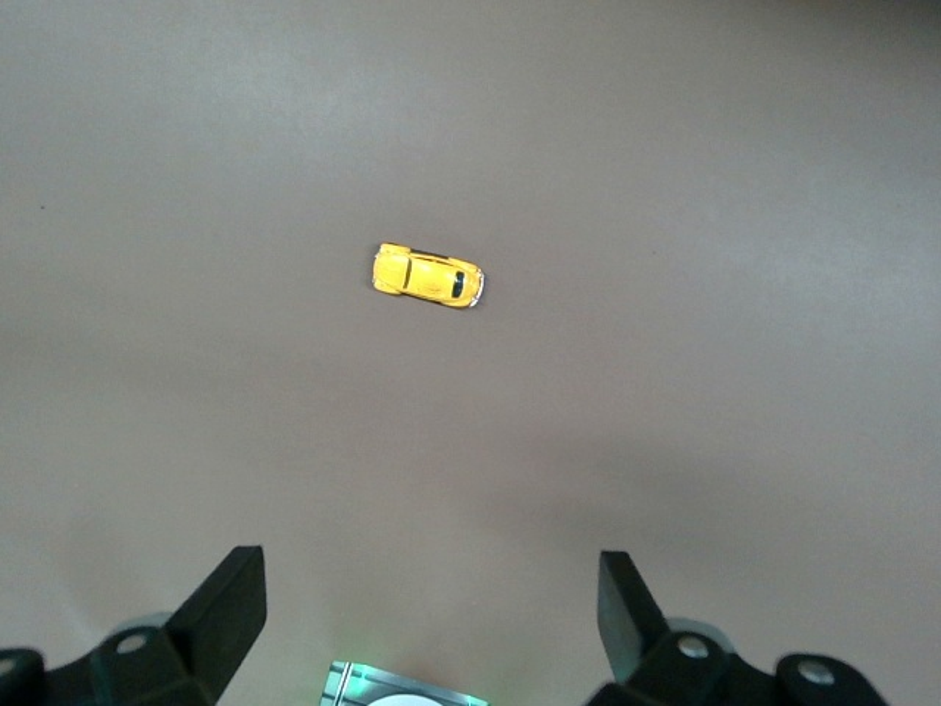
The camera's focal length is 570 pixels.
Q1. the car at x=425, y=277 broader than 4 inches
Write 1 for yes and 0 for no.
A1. 0

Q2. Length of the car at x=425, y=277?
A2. 4.3 inches

